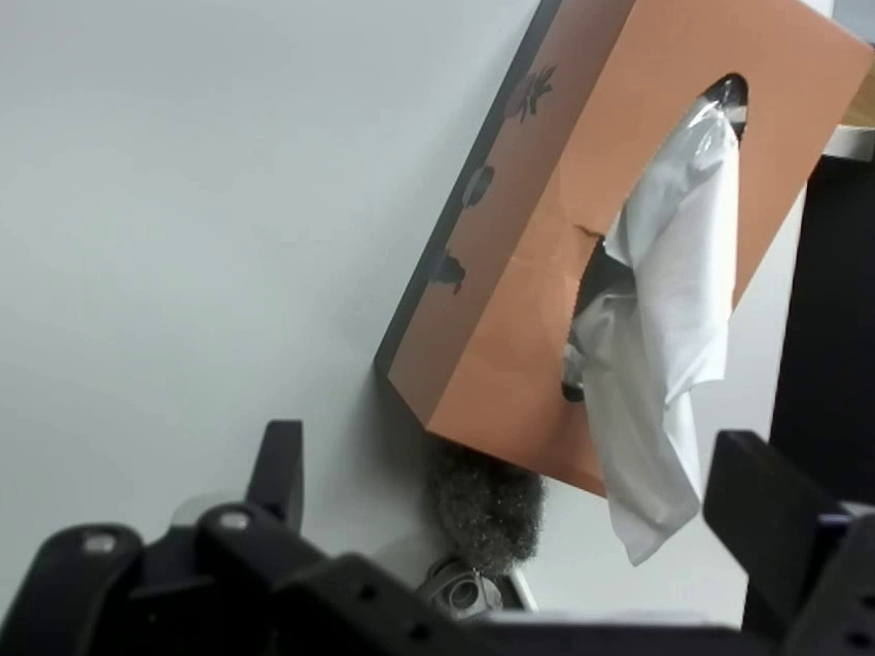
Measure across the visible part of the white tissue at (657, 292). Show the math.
Real size ~ 18.2 cm
Edges: (614, 528), (691, 109)
Size in pixels = sqrt((691 - 614)**2 + (528 - 109)**2) = 426 px
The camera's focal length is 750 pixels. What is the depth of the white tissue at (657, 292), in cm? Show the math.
Depth = focal length * real size / size in pixels = 750 * 18.2 / 426 = 32.0 cm
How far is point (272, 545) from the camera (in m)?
0.109
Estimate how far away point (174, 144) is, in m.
0.408
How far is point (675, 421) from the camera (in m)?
0.276
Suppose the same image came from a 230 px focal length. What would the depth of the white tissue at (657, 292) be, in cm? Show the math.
Depth = focal length * real size / size in pixels = 230 * 18.2 / 426 = 9.8 cm
